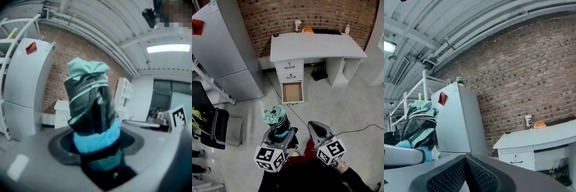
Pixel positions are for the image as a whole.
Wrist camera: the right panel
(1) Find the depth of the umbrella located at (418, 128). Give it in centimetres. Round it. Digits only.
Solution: 13
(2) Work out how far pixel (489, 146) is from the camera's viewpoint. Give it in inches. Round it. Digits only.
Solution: 51
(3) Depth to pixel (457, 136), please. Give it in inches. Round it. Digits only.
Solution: 36
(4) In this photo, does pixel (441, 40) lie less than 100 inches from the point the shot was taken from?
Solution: Yes.
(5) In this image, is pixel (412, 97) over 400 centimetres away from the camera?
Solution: No.
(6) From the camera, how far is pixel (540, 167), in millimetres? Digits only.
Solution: 878
